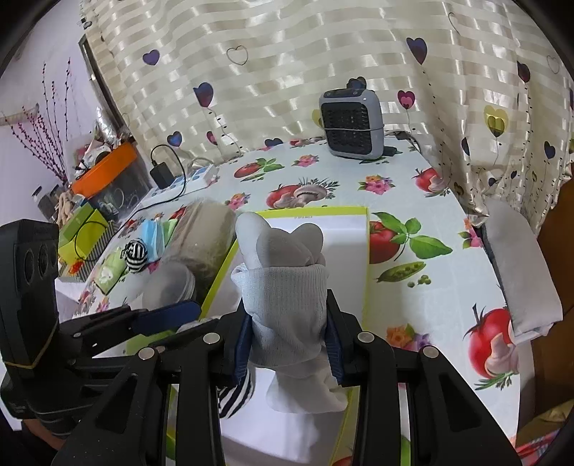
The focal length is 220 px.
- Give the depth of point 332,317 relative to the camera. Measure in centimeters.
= 9.3
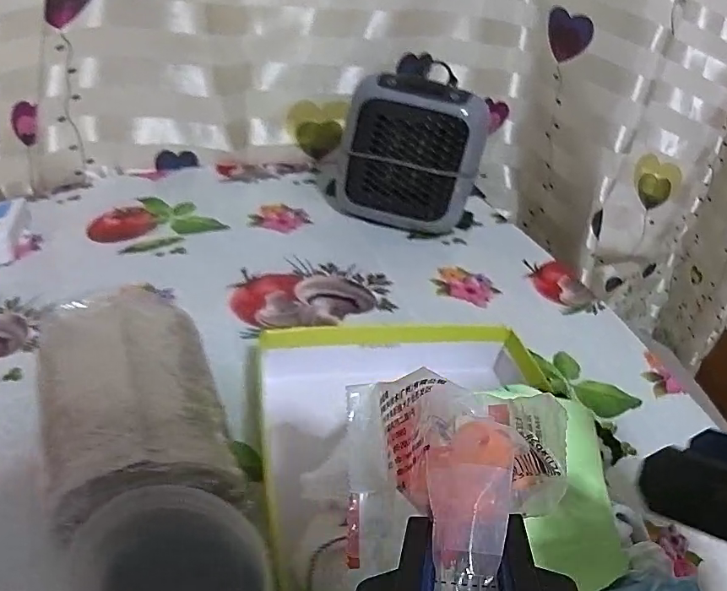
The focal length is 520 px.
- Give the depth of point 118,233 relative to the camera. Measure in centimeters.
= 41.1
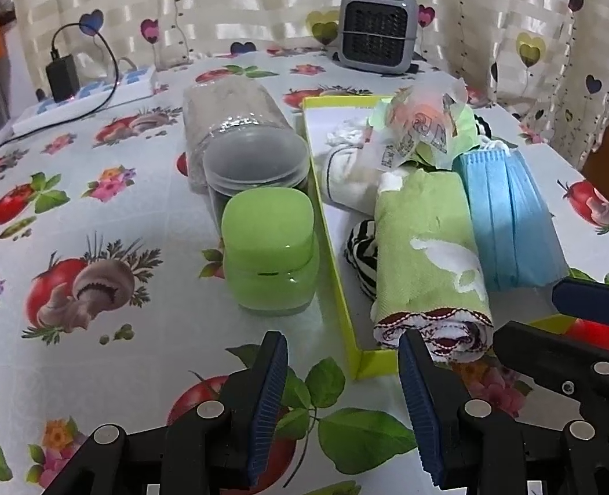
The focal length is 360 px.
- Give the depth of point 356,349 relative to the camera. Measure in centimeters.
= 16.3
